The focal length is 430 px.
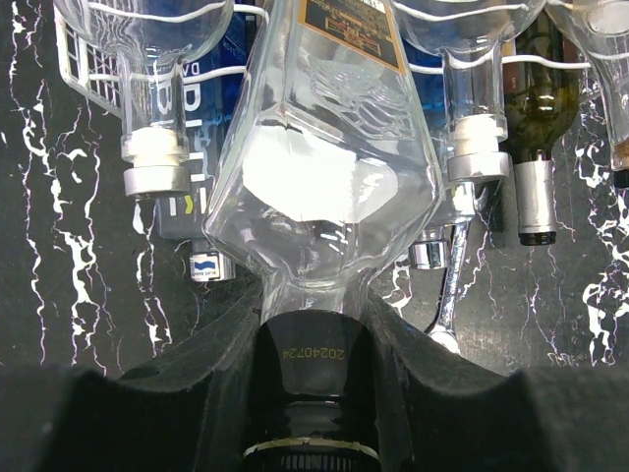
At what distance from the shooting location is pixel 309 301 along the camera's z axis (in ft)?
0.402

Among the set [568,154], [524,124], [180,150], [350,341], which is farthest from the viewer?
[568,154]

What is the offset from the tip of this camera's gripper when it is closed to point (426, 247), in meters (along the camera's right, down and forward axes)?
(0.090, -0.010, 0.190)

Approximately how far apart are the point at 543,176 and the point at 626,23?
115 millimetres

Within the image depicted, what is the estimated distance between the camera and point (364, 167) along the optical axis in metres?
0.125

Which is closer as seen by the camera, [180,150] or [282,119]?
[282,119]

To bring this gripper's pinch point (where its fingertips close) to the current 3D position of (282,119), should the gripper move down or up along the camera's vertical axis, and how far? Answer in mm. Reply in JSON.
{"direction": "up", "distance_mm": 54}

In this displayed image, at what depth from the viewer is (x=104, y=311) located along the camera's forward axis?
0.374 m

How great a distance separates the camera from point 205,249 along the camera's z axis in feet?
1.041

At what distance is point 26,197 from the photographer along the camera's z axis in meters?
0.369

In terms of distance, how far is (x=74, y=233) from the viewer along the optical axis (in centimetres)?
37.1

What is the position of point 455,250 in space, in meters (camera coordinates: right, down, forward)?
(0.131, 0.013, 0.390)

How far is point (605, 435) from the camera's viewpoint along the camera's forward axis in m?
0.030

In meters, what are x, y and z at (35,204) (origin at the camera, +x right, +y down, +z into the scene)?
(-0.242, -0.028, 0.369)

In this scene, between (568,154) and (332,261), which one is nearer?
(332,261)

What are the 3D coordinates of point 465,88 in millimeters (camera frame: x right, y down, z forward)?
(82, -80, 230)

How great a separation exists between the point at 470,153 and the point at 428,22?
8.1cm

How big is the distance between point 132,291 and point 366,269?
30.6cm

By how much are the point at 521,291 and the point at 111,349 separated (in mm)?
378

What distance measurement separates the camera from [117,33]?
0.209 meters

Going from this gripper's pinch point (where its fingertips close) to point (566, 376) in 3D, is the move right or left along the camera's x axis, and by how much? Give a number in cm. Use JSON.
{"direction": "right", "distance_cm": 2.0}

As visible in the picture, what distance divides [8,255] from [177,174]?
0.830 ft

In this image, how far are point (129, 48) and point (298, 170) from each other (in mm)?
147

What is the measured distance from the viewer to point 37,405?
3.2 cm

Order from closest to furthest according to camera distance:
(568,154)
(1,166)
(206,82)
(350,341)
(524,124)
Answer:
(350,341), (206,82), (524,124), (1,166), (568,154)

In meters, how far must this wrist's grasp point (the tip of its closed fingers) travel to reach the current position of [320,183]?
0.043

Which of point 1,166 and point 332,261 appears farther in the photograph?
point 1,166
